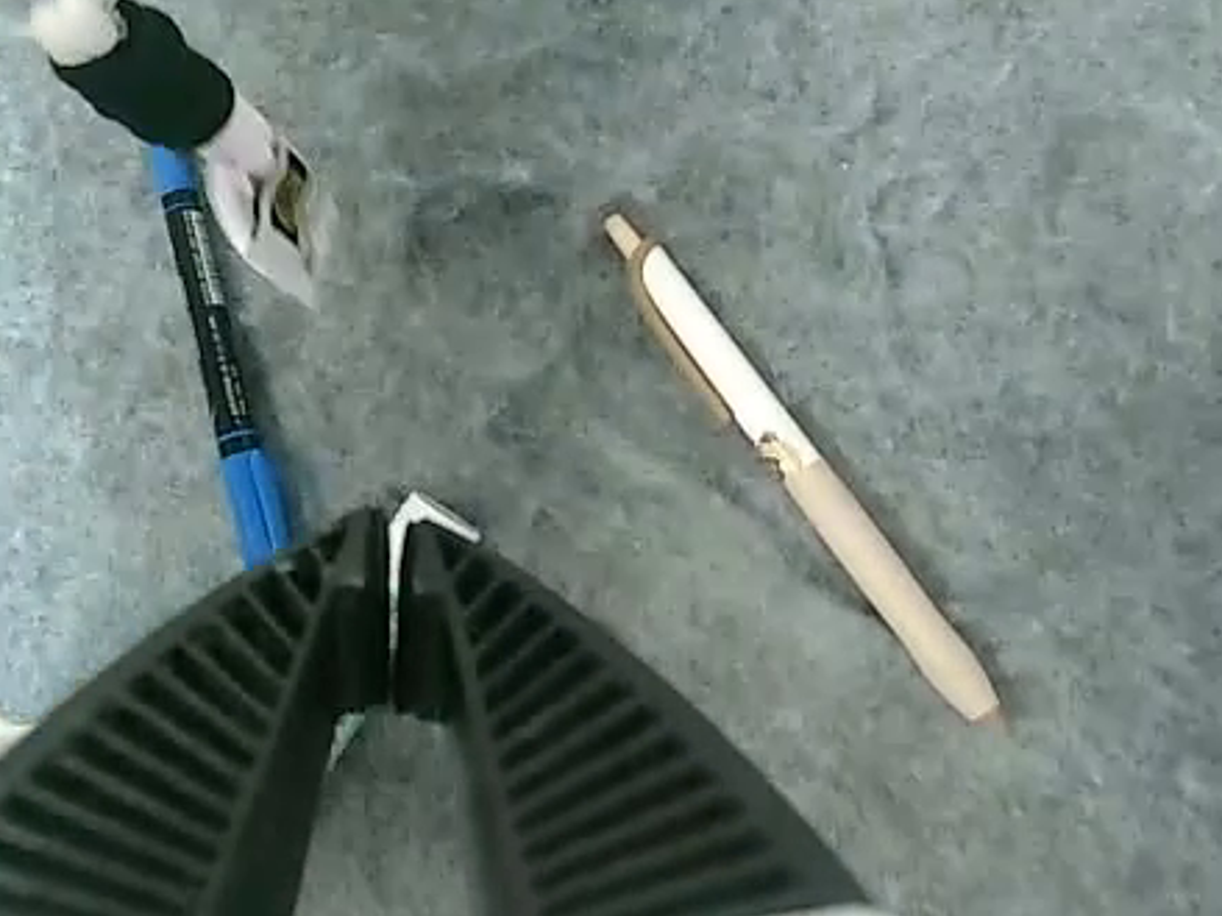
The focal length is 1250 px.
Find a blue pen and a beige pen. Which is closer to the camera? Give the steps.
Blue pen: pixel (218, 388), depth ≈ 32.3 cm
Beige pen: pixel (789, 471), depth ≈ 28.5 cm
Compare the depths: 28.5 < 32.3
Answer: beige pen
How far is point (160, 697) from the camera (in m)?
0.10
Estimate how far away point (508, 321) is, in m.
0.31
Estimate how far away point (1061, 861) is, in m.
0.26
